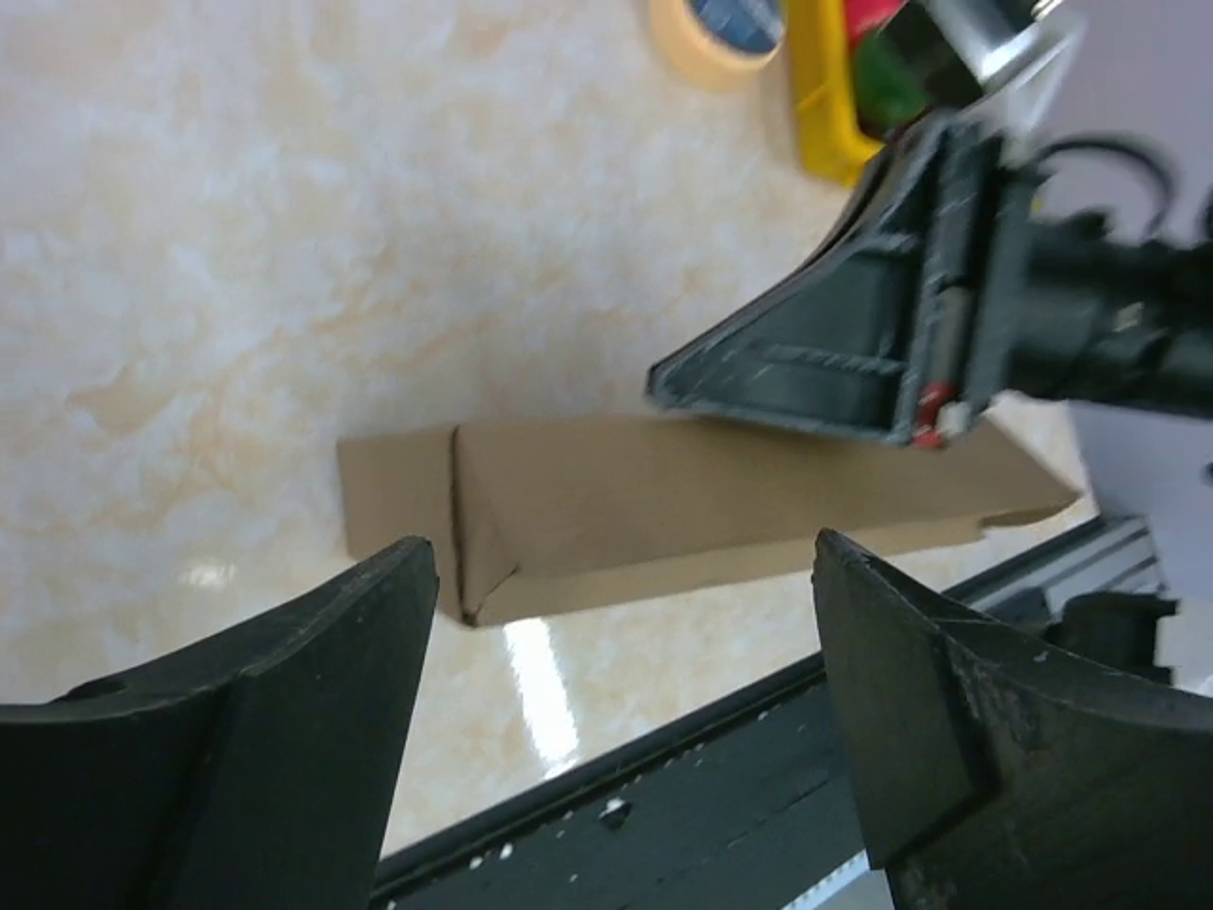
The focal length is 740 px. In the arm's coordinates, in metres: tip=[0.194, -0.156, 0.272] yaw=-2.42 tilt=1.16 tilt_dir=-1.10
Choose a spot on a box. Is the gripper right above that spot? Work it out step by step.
Box: pixel (550, 516)
Going straight down, the gripper lands at: (526, 568)
Error right in the picture ≈ 0.010 m
Error up in the picture ≈ 0.016 m
Picture right, in the arm's axes = (cos(yaw), sin(yaw)) = (cos(-2.42), sin(-2.42)) = (-0.751, -0.661)
Picture up, in the arm's axes = (-sin(yaw), cos(yaw)) = (0.661, -0.751)
Move = error right × picture right + error up × picture up = 0.010 × (-0.751, -0.661) + 0.016 × (0.661, -0.751) = (0.003, -0.019) m
New position = tip + move = (0.194, -0.156) + (0.003, -0.019) = (0.197, -0.175) m
Length of the move = √(0.003² + (-0.019)²) = 0.019 m
Lined up (within 0.02 m)? 0.019 < 0.02, so yes
